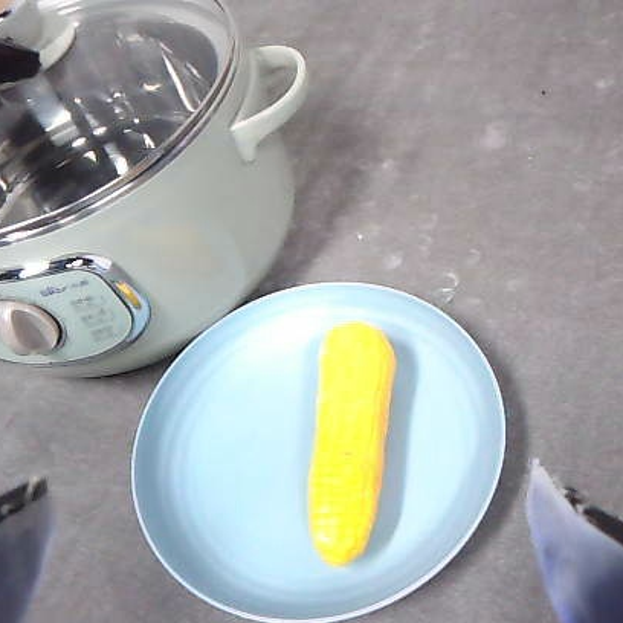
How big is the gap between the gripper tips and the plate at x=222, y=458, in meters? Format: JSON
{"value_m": 0.26}
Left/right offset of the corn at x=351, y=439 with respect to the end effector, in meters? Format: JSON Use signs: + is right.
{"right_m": 0.03}
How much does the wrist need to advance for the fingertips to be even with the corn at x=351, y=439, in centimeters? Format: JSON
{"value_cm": 19}
